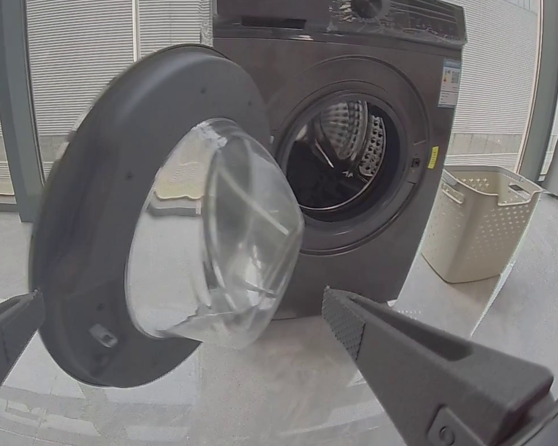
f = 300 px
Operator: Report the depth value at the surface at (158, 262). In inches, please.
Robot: about 10.2 inches
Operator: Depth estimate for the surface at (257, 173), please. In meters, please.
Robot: about 0.362 meters
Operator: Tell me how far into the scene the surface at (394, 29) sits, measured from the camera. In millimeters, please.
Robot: about 516 millimeters
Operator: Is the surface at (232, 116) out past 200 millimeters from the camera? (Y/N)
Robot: Y
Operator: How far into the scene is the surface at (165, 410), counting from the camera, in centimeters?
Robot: about 58.4 centimeters
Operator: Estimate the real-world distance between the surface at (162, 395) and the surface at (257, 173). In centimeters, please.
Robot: about 55.8 centimeters
